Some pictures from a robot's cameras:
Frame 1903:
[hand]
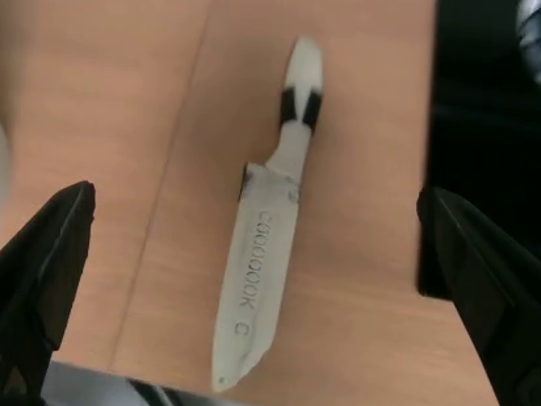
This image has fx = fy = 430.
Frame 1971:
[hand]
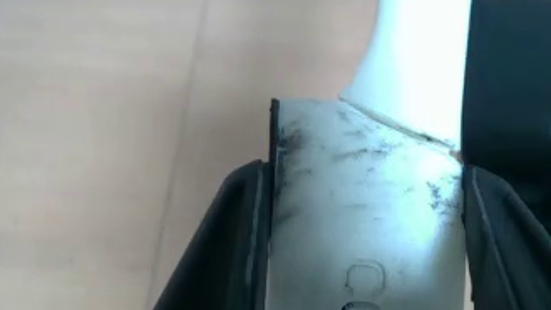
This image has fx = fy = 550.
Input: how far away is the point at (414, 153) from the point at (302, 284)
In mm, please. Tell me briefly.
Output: Roughly 39 millimeters.
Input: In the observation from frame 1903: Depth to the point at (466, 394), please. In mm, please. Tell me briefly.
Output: 307 millimeters.
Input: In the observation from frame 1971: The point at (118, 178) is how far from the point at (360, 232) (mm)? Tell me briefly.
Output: approx 297 millimeters
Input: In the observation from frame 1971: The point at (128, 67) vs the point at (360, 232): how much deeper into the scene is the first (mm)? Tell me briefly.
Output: Roughly 317 millimeters farther from the camera.
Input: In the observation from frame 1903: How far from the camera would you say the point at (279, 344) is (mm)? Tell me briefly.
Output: 306 millimeters or so.
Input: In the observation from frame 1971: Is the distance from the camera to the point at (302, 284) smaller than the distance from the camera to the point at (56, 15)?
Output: yes
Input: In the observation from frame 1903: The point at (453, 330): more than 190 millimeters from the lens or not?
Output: yes
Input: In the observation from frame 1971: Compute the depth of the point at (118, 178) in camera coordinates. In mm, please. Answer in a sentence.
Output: It's roughly 389 millimeters from the lens.
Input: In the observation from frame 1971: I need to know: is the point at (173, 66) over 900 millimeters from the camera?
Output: no
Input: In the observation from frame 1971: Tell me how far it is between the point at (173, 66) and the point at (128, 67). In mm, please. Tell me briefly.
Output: Around 34 millimeters.
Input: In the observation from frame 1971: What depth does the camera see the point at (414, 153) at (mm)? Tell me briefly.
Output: About 125 millimeters from the camera.
